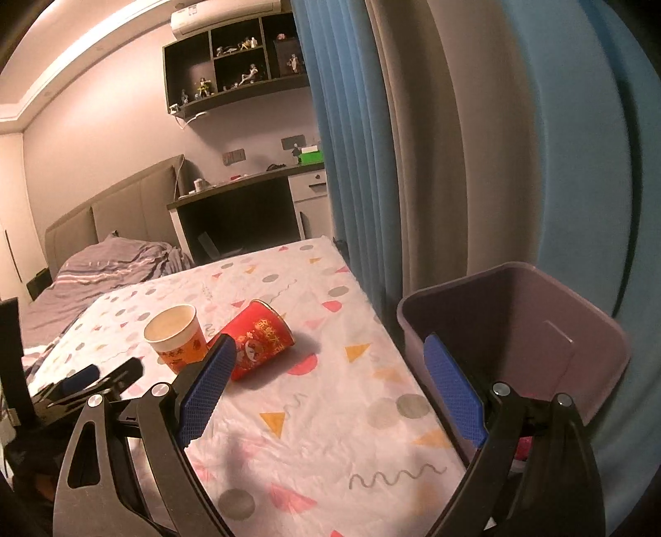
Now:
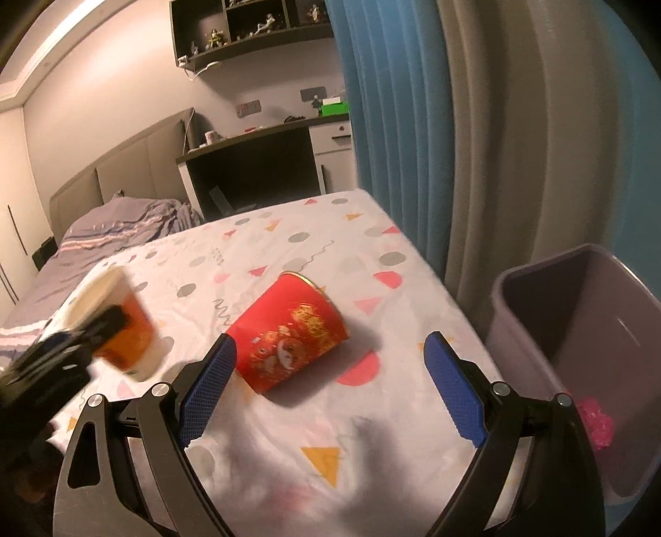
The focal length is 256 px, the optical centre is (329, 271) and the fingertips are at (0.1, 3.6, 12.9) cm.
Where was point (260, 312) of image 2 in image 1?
[234, 325]
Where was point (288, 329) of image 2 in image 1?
[252, 334]
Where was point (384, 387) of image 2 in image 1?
[319, 376]
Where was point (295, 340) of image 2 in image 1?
[256, 341]
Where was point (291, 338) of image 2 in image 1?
[253, 340]
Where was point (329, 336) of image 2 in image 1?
[279, 340]
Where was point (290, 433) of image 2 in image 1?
[253, 405]
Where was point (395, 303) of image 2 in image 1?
[334, 322]
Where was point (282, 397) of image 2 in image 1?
[248, 383]
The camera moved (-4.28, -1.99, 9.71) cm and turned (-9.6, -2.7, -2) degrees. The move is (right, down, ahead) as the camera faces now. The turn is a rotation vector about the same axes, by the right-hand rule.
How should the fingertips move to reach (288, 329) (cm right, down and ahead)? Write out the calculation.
Match in image 1: (252, 334)
Lens distortion: too large to triangulate
Estimated depth ≈ 17.2 cm
Right of the camera = (x − centre x) × depth ÷ focal length = (288 − 329) × 17.2 ÷ 256 = -2.8 cm
Down from the camera = (y − centre y) × depth ÷ focal length = (329 − 271) × 17.2 ÷ 256 = 3.9 cm
Offset = (right, down, depth) − fingertips = (-2.8, 3.9, 17.2) − (0.1, 3.6, 12.9) = (-2.9, 0.3, 4.3) cm
Is that point where the fingertips would close? no
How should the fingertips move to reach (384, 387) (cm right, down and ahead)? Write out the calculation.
Match in image 1: (319, 376)
Lens distortion: small
With the camera's turn undone = (319, 376) rotated by (9.6, 2.7, 2) degrees = (329, 328)
Shift in y = 328 − 387 = -59 px
Pixels from centre = 328 − 271 = 57 px
Depth = (focal length × move down − pixels from centre × move ahead) ÷ shift = (256 × (-1.99) − 57 × 9.71) ÷ (-59) = (-509.44 − 553.47) ÷ (-59) = -1062.91 ÷ (-59) = 18.0 cm
Right of the camera ≈ 4.3 cm
Down from the camera ≈ 8.9 cm
Offset = (right, down, depth) − fingertips = (4.3, 8.9, 18.0) − (0.1, 3.6, 12.9) = (4.2, 5.3, 5.1) cm
Is that point where the fingertips would close? no
